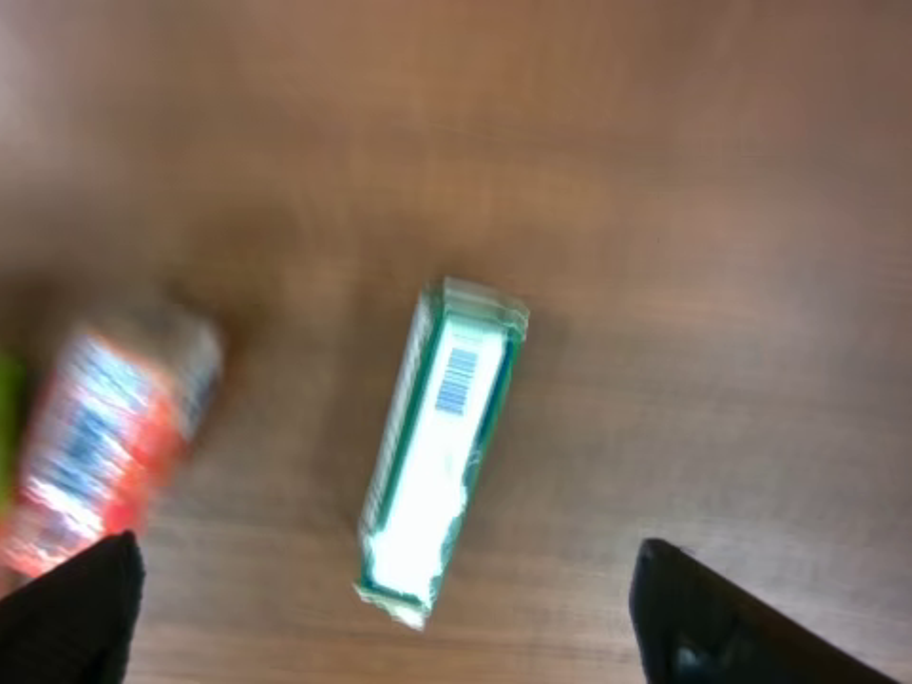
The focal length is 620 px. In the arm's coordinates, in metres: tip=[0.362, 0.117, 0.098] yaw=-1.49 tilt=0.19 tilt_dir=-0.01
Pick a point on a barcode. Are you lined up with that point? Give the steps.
Barcode: at (460, 363)
Spot straight below the gripper: (381, 365)
Gap right in the picture ≈ 0.022 m
Gap up in the picture ≈ 0.010 m
Picture right, in the arm's axes = (cos(yaw), sin(yaw)) = (cos(-1.49), sin(-1.49)) = (0.081, -0.997)
Picture up, in the arm's axes = (-sin(yaw), cos(yaw)) = (0.997, 0.081)
Move = gap right · picture right + gap up · picture up = 0.022 · (0.081, -0.997) + 0.010 · (0.997, 0.081) = (0.012, -0.021) m
Target = tip + move = (0.362, 0.117) + (0.012, -0.021) = (0.374, 0.096) m
Distance to move = √(0.012² + (-0.021)²) = 0.024 m
Lined up (within 0.02 m)? 0.024 ≥ 0.02, so no
